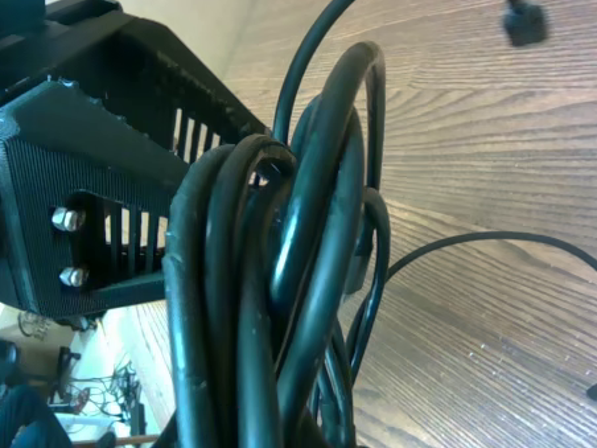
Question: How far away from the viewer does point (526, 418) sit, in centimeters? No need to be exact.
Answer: 30 centimeters

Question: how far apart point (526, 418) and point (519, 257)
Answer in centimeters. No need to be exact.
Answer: 11 centimeters

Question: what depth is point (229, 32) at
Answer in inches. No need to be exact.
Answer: 35 inches

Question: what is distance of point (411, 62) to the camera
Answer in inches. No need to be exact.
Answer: 19 inches

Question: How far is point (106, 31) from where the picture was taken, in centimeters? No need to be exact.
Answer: 12 centimeters

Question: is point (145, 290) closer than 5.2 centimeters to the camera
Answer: No

